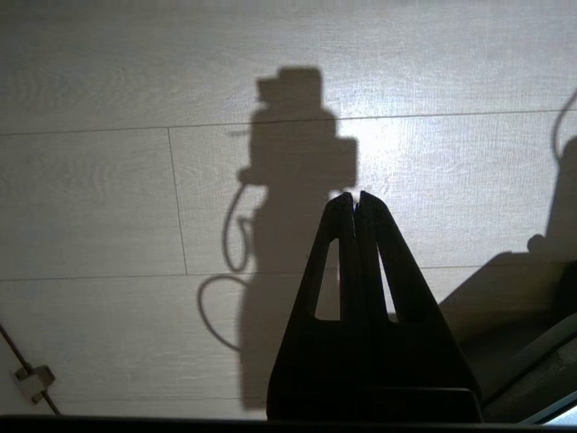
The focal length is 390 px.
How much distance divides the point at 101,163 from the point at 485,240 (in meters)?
0.504

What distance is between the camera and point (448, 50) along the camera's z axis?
1.461 ft

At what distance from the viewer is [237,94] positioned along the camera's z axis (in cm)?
48.4

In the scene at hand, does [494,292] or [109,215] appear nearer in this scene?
[494,292]

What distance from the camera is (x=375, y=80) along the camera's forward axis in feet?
1.517

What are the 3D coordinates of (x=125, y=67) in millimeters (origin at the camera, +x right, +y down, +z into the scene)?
(-196, -180, 492)

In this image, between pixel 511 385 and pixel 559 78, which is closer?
pixel 511 385

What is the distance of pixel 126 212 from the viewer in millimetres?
532

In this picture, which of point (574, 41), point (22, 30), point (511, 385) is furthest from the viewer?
point (22, 30)

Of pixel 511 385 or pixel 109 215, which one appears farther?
pixel 109 215

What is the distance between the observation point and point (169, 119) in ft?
1.638

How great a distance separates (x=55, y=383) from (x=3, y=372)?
0.229ft

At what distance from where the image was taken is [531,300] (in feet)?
1.627

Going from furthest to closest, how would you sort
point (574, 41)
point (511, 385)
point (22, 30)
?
point (22, 30), point (574, 41), point (511, 385)

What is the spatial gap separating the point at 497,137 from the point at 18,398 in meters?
0.735

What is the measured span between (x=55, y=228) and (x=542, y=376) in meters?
0.587

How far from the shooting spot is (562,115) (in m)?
0.446

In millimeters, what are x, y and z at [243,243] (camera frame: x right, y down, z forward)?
(-58, 36, 524)

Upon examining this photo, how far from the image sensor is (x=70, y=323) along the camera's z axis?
58.2 cm

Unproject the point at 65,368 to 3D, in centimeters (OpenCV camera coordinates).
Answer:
(-32.9, 22.6, 60.2)

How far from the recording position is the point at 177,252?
1.762 ft

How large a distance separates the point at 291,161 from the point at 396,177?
0.437ft

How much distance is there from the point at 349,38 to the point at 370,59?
1.33 inches
